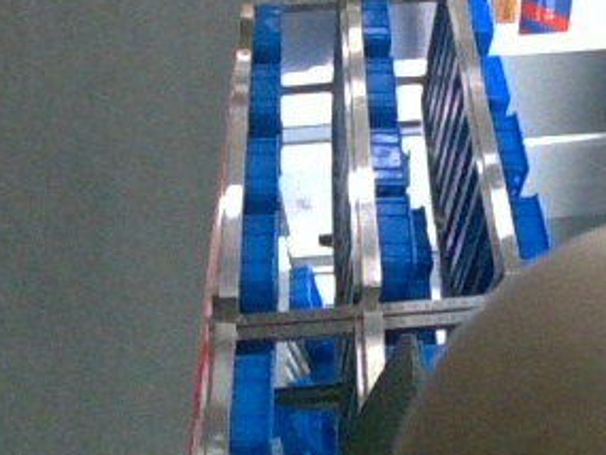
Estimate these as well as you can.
the surface at (x=581, y=247) depth: 8.6 cm
measured depth of the surface at (x=103, y=266): 52.2 cm
depth diff the surface at (x=75, y=20) - the surface at (x=490, y=368): 41.8 cm
measured depth of the surface at (x=26, y=109): 42.4 cm
camera range to the surface at (x=73, y=200): 48.0 cm
